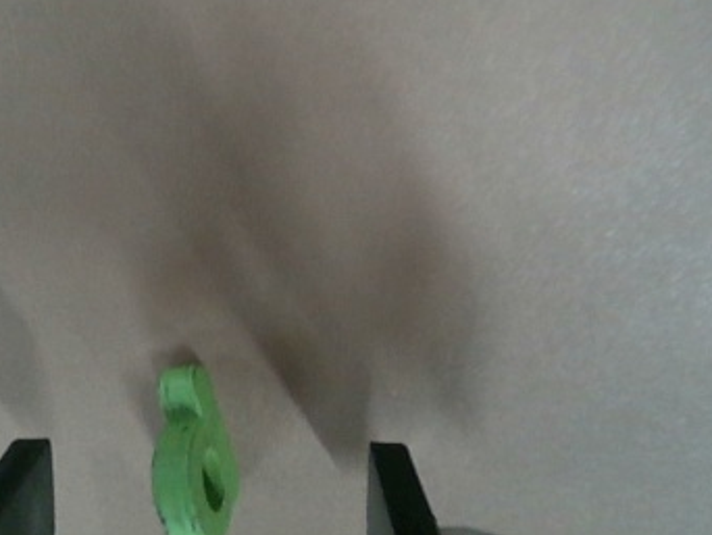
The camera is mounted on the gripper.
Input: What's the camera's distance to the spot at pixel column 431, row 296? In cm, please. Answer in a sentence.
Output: The estimated depth of the spot at pixel column 431, row 296 from the camera is 15.6 cm.
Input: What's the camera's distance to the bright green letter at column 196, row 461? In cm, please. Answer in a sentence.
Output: The estimated depth of the bright green letter at column 196, row 461 from the camera is 15.5 cm.
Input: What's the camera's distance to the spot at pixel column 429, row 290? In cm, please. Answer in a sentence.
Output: The estimated depth of the spot at pixel column 429, row 290 from the camera is 15.6 cm.
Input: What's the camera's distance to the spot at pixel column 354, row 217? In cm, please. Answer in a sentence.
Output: The estimated depth of the spot at pixel column 354, row 217 from the camera is 15.1 cm.
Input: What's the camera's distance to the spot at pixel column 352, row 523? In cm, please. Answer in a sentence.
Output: The estimated depth of the spot at pixel column 352, row 523 from the camera is 17.7 cm.
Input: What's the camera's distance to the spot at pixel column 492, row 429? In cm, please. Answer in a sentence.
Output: The estimated depth of the spot at pixel column 492, row 429 from the camera is 16.7 cm.
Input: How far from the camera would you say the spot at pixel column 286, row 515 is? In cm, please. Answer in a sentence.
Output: From where the picture was taken, the spot at pixel column 286, row 515 is about 17.7 cm away.
